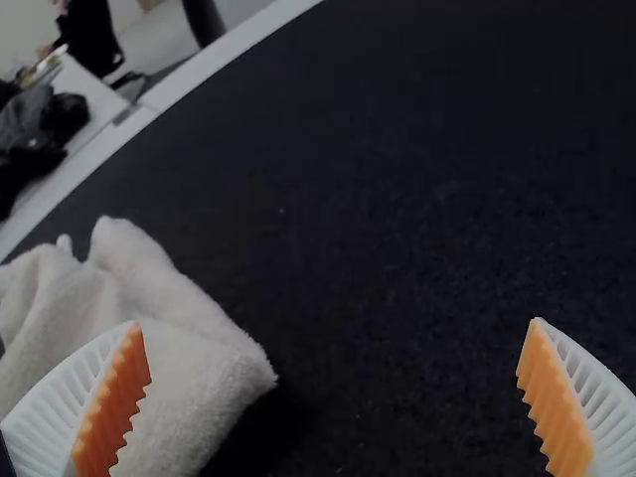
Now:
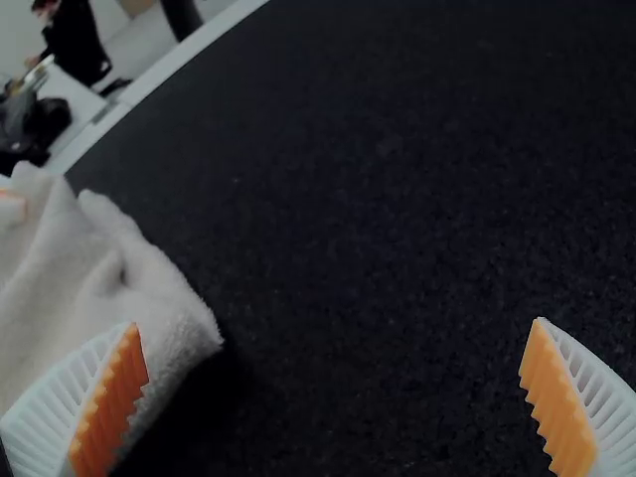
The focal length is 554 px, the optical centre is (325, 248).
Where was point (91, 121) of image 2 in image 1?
[112, 122]
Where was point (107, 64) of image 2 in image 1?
[120, 56]
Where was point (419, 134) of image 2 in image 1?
[477, 182]
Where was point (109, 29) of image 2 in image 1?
[123, 21]
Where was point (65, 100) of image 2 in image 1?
[83, 97]
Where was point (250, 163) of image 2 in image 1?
[297, 193]
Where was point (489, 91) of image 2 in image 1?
[546, 143]
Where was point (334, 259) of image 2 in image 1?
[394, 309]
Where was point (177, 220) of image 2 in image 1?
[218, 246]
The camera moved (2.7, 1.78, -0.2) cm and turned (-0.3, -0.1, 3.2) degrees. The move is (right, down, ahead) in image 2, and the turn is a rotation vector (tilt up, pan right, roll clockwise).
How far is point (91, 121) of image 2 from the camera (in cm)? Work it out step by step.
In image 1: (112, 122)
Lens distortion: too large to triangulate
Depth ≈ 72.5 cm
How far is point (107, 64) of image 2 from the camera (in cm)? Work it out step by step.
In image 1: (120, 56)
Lens distortion: too large to triangulate
Depth ≈ 304.7 cm
